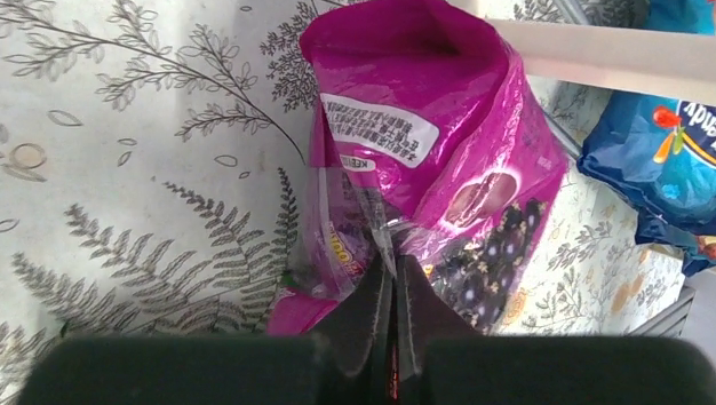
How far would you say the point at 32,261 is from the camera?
15.7 cm

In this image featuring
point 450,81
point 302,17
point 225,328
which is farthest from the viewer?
point 225,328

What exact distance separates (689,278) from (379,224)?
0.791 metres

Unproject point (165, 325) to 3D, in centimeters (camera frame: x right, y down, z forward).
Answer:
(-7.1, 4.6, 19.0)

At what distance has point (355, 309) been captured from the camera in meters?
0.097

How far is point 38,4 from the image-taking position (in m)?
0.138

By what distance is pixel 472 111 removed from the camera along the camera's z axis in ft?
0.402

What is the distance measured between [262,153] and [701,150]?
29.1 cm

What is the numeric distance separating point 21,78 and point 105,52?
0.073ft

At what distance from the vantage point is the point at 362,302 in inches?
3.97

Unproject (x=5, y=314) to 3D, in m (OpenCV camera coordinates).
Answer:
(-0.105, 0.033, 0.157)

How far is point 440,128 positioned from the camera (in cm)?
12.2

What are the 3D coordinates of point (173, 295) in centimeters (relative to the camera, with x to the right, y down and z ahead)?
(-6.8, 3.4, 18.9)

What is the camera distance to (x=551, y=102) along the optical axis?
305mm

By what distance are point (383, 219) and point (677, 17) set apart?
261 millimetres

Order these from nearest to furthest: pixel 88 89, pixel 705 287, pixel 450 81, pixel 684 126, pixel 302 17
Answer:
pixel 450 81
pixel 88 89
pixel 302 17
pixel 684 126
pixel 705 287

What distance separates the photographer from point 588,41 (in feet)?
0.486

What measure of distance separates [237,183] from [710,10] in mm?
286

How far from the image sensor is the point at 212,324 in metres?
0.203

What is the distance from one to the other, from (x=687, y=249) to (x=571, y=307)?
120 mm

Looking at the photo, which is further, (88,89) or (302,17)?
(302,17)

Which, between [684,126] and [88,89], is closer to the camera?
[88,89]

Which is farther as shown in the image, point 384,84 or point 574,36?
point 574,36
